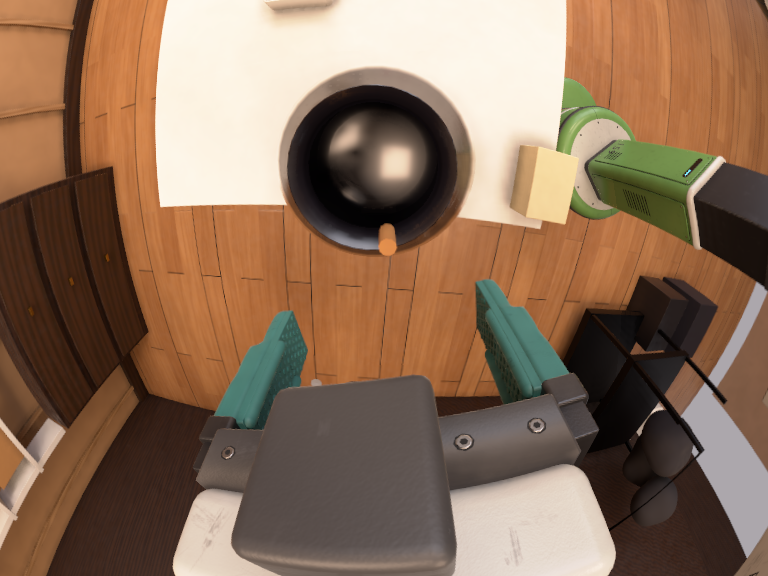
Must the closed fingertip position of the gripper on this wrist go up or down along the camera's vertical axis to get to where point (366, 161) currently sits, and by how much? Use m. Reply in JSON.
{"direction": "up", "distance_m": 0.246}

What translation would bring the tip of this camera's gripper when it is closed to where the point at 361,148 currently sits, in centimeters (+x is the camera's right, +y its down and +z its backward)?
(-4.2, -26.8, -34.9)

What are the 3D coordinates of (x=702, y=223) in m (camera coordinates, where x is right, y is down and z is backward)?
(0.671, -0.136, -0.372)

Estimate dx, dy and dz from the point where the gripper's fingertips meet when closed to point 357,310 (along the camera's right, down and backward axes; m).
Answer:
(-0.140, 0.102, -1.424)

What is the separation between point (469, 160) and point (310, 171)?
0.273 meters

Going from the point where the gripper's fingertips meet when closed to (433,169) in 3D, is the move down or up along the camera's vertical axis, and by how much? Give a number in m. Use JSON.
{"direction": "up", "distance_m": 0.229}

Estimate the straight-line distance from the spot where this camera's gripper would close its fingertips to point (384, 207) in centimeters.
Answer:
42.8

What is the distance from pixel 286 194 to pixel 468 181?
9.28 inches

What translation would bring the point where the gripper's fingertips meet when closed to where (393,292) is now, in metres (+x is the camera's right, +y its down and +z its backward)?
(0.047, 0.007, -1.374)

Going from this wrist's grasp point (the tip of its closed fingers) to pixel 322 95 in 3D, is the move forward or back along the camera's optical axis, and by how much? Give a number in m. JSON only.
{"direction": "forward", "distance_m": 0.141}

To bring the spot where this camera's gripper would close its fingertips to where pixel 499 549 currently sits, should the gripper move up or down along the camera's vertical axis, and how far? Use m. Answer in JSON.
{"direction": "down", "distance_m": 0.030}

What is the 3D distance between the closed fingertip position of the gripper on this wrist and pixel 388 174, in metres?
0.434

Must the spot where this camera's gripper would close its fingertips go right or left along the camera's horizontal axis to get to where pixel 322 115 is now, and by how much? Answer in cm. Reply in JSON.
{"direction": "left", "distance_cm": 6.1}

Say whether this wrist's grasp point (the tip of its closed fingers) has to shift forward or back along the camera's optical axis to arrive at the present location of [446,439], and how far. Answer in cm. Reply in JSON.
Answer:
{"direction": "back", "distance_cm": 9.5}

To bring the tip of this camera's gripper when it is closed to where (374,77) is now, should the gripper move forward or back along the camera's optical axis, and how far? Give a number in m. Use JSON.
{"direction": "forward", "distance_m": 0.133}

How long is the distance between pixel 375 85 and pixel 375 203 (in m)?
0.316

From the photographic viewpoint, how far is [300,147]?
0.895ft

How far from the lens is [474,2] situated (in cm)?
36.7

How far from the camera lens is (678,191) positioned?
40.2cm

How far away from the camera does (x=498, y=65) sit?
0.429 metres
